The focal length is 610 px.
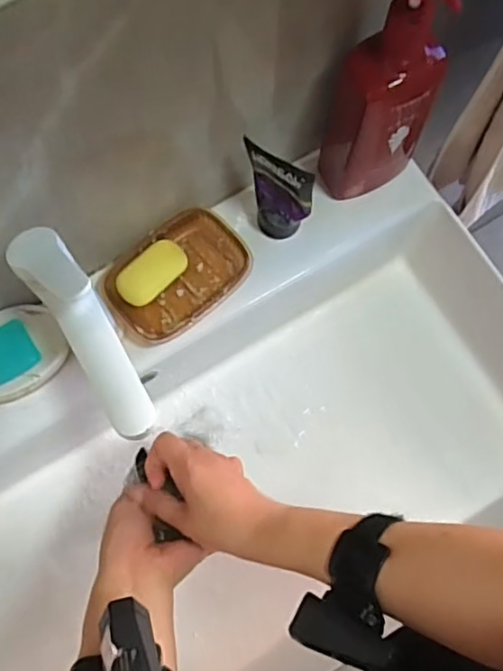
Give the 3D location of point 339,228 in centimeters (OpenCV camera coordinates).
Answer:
(10.0, -12.0, 70.0)

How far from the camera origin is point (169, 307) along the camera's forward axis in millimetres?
641

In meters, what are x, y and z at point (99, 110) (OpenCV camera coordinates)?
(-0.112, -0.165, 0.469)

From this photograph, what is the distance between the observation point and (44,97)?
1.406 ft

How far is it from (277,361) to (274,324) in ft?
0.147

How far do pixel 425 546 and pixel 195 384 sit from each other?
1.319ft

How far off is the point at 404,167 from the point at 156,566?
1.607ft

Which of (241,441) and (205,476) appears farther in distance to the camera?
(241,441)

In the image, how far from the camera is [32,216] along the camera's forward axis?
0.527m

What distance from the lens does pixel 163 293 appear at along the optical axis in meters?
0.643

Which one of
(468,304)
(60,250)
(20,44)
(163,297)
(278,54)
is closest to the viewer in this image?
(20,44)

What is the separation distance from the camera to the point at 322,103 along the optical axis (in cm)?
62.2

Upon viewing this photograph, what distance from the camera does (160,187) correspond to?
1.968 ft

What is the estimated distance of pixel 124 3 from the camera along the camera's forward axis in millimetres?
404

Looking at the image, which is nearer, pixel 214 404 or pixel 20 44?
pixel 20 44

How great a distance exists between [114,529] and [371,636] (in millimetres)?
222

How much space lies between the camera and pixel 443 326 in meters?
0.742

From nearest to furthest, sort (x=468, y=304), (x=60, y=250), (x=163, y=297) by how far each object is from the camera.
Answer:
(x=60, y=250) < (x=163, y=297) < (x=468, y=304)

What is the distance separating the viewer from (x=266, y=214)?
2.117 ft

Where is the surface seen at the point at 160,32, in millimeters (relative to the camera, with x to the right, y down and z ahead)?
(-63, -207, 441)

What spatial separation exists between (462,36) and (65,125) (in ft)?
1.777

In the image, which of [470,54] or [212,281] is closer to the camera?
[212,281]

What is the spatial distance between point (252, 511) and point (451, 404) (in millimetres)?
366
